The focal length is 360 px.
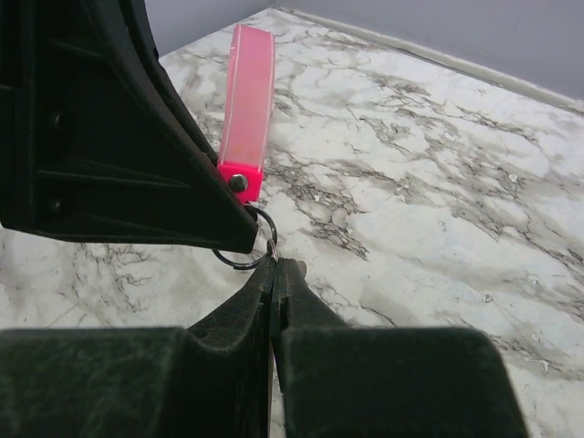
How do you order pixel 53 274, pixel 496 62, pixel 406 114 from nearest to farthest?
pixel 53 274 → pixel 406 114 → pixel 496 62

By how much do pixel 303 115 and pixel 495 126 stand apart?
0.773 ft

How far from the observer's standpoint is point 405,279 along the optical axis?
31.1cm

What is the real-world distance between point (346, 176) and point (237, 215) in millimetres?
273

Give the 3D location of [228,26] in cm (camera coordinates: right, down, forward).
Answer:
(-12.7, -37.8, 69.6)

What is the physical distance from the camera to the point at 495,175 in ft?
1.230

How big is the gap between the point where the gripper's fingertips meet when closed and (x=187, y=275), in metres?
0.215

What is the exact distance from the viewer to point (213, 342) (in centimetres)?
6.8

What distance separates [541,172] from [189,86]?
494mm

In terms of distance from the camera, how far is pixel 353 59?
56.1 centimetres

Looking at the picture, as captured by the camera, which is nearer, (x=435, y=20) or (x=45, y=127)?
(x=45, y=127)

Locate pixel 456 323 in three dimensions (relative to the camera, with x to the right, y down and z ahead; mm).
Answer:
(127, 80, 277)

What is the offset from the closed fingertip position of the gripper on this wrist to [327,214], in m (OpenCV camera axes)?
(0.041, -0.024, 0.218)

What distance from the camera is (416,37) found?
0.575m

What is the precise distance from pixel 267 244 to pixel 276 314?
246 millimetres

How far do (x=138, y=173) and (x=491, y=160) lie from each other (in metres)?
0.381

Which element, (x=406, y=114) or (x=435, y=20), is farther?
(x=435, y=20)

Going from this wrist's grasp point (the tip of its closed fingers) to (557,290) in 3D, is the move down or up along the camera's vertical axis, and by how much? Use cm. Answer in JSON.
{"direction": "down", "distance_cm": 3.9}

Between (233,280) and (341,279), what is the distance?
0.325 ft

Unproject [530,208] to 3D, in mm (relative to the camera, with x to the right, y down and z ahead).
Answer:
(229, -12, 343)

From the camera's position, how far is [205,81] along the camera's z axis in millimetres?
569

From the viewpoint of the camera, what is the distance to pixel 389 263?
0.323 m

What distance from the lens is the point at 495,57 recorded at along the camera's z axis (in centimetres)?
50.1

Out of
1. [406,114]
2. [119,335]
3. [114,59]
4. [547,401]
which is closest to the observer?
[119,335]

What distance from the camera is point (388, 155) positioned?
0.413m

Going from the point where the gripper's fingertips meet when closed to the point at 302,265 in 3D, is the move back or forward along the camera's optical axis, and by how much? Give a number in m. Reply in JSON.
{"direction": "forward", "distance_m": 0.183}

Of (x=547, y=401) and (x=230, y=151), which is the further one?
(x=547, y=401)
